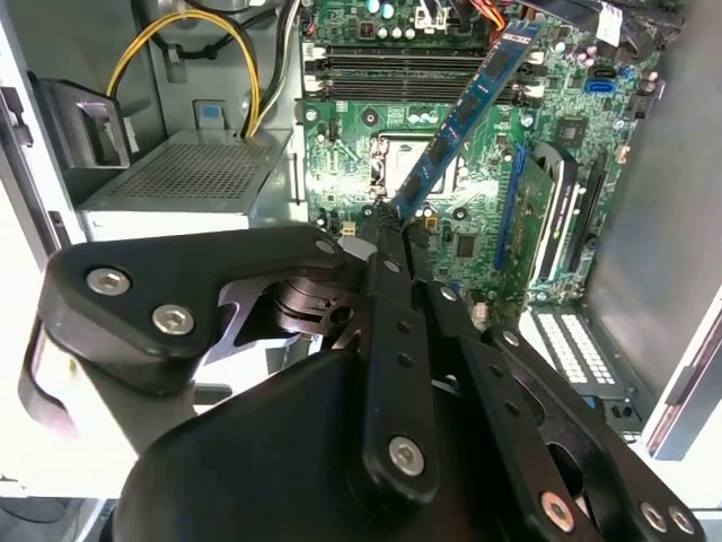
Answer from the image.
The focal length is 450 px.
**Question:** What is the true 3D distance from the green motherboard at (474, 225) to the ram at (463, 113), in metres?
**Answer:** 0.216 m

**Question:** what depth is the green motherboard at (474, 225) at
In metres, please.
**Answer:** 0.367 m

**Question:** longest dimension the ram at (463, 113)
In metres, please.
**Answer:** 0.079 m

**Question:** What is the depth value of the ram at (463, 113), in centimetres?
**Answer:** 16.0 cm

